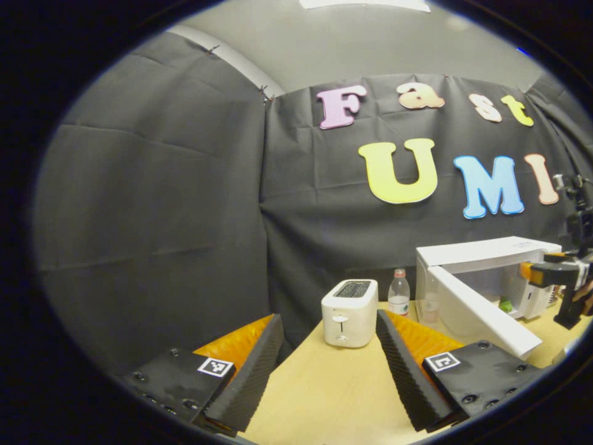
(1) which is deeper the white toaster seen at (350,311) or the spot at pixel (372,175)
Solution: the spot at pixel (372,175)
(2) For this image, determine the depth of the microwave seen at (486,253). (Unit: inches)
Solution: 13.1 in
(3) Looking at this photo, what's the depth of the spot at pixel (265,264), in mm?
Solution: 893 mm
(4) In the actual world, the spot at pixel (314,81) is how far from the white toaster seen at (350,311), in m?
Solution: 2.942 m
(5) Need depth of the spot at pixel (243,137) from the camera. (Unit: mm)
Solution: 881 mm
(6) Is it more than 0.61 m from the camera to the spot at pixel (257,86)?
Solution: yes
